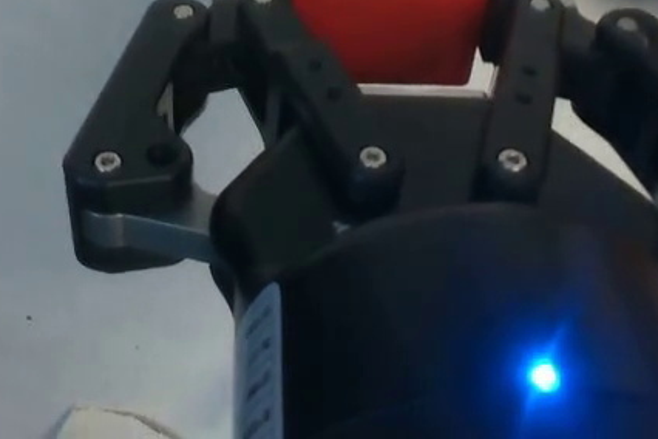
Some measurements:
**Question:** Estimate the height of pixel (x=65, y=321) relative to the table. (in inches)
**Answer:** 0.0 inches.

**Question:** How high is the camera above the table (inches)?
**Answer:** 13.7 inches.

